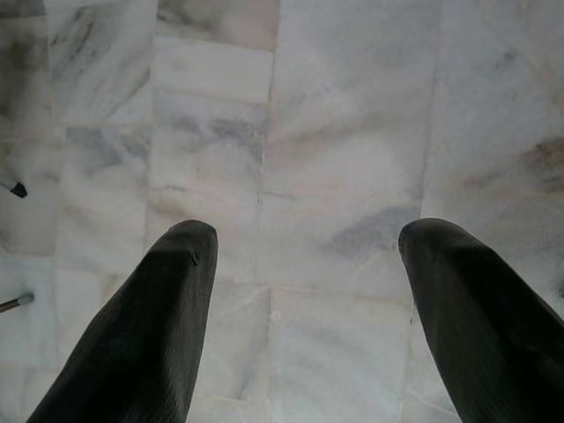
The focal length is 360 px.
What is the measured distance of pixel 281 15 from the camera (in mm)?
749

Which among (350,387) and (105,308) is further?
(350,387)

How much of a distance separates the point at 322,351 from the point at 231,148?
45.1 cm

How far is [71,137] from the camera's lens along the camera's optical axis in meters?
0.890

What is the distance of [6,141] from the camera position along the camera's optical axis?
3.129ft

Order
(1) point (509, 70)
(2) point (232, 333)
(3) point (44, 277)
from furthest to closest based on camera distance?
(3) point (44, 277) > (2) point (232, 333) > (1) point (509, 70)

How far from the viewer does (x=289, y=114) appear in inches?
28.67

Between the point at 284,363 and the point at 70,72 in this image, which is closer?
the point at 284,363

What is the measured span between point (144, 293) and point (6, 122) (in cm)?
118.3

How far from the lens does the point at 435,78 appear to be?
653 millimetres

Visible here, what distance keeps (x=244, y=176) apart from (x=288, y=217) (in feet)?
0.423

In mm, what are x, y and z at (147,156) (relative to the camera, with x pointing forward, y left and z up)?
(825, 320, 132)

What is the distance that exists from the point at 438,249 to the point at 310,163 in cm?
63.9

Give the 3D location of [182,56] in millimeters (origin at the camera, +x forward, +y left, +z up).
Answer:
(815, 236, 359)

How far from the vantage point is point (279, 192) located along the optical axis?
0.726 metres

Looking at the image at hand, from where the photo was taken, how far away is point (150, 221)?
2.670 ft

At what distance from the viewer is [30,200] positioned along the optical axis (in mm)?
920

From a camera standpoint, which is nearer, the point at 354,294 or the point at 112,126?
the point at 354,294

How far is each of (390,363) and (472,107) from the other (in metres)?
0.485

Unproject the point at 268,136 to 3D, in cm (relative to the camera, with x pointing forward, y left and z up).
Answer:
(73.9, 3.6, 15.9)

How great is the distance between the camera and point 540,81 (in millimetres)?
607

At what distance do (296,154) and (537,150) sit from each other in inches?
16.63

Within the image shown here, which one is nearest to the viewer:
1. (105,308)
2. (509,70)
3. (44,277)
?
(105,308)
